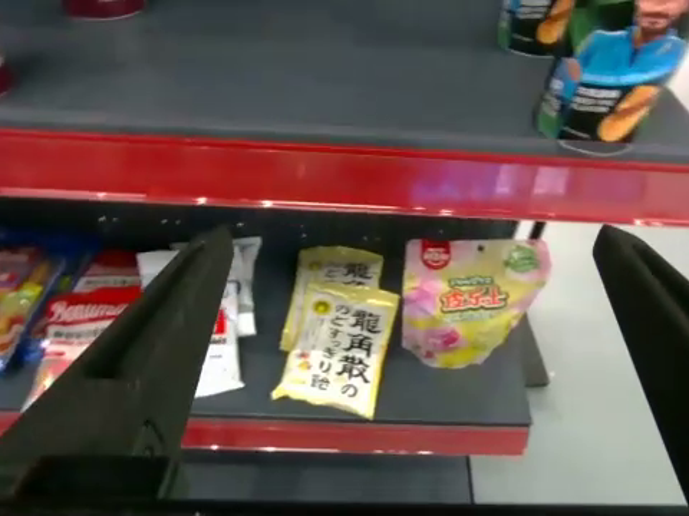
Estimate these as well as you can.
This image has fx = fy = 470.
Is the green-black can @ (612, 65) nearer the camera than point (78, 284), or is it the reverse?
The green-black can @ (612, 65)

I'm trying to figure out if point (533, 489) or point (481, 40) is closer to the camera. Which?
Point (481, 40)

Is point (260, 142) further back in the scene than point (55, 254)? Write 1 for yes and 0 for no.
0

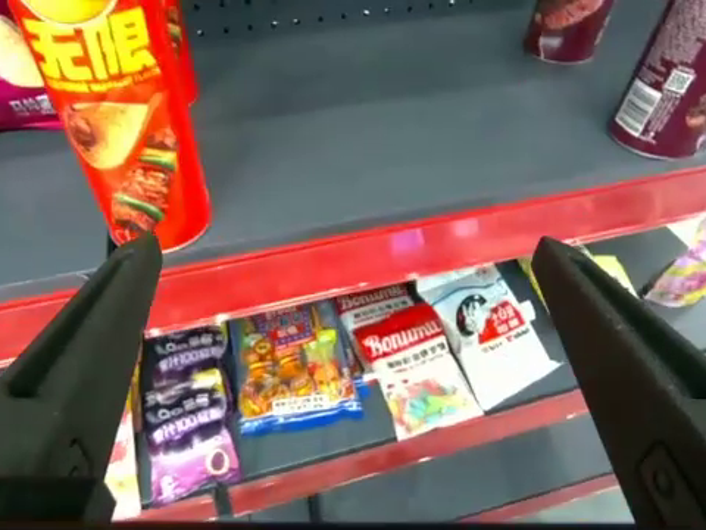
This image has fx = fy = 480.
Is the red can @ (131, 125) nearer the camera than point (111, 218), or is it the reverse?
The red can @ (131, 125)

I'm trying to figure out if point (589, 309) or point (140, 408) is closer to the camera. Which?
Point (589, 309)

Is point (444, 58) further back in the scene than point (290, 223)? Write 1 for yes and 0 for no.
1

